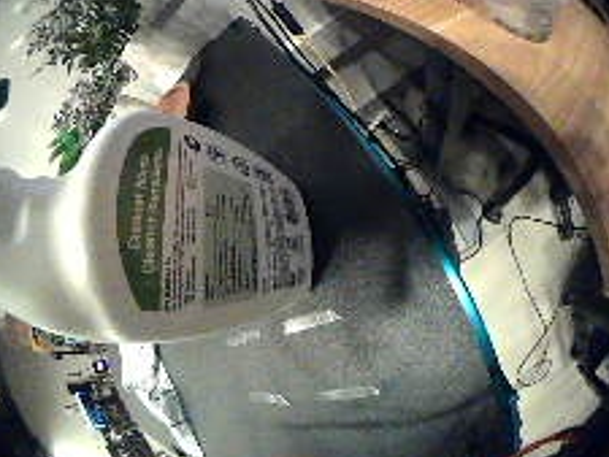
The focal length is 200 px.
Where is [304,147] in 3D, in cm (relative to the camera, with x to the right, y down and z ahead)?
(0.0, -6.8, 16.3)

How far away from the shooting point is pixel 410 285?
0.378 feet

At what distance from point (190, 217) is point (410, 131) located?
952 mm

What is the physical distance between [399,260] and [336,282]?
0.144ft

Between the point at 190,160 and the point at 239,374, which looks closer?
the point at 190,160

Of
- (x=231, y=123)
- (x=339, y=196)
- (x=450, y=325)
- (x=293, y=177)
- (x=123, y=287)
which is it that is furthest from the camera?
(x=231, y=123)

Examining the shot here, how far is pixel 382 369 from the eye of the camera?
0.115 m

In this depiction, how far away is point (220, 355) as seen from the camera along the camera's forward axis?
0.186 metres

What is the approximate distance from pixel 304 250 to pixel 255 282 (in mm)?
48

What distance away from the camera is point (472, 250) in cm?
66.3

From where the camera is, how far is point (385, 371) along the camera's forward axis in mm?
114

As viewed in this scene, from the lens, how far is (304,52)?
1.563ft

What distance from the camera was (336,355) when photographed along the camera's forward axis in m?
0.131

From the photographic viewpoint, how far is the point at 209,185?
0.082 metres

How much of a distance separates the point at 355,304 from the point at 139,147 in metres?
0.142

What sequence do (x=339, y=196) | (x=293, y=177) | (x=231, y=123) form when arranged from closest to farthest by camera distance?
1. (x=339, y=196)
2. (x=293, y=177)
3. (x=231, y=123)

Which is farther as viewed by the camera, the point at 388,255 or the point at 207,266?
the point at 388,255

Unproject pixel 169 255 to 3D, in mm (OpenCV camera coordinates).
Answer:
(-45, 10, 61)

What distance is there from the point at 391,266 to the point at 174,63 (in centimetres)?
44.5

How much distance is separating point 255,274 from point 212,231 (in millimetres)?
30

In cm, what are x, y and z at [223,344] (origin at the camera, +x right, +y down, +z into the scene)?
(-8.2, 12.1, 18.5)

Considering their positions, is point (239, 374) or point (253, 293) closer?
point (253, 293)

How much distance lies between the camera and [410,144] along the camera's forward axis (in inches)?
31.91
